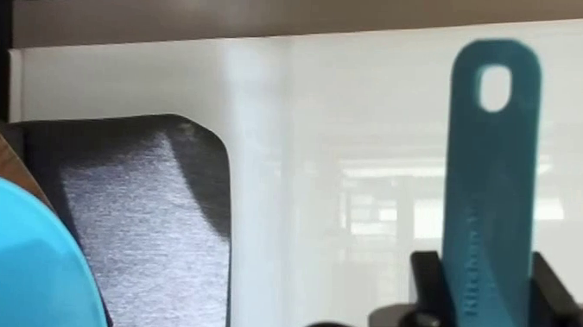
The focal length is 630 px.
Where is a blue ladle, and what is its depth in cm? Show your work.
Location: (494, 153)
Opposite edges: (443, 240), (531, 235)
Span in pixels = √((531 − 443)² + (240 − 235)²) = 88 px
Physical span ≈ 2.2 cm
Depth = focal length × physical span / span in pixels = 630 × 2.2 / 88 = 15.8 cm
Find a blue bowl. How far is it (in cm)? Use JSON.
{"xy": [24, 316], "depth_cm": 25.2}
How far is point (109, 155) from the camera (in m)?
1.213
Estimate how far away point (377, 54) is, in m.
1.332
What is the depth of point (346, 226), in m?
1.307
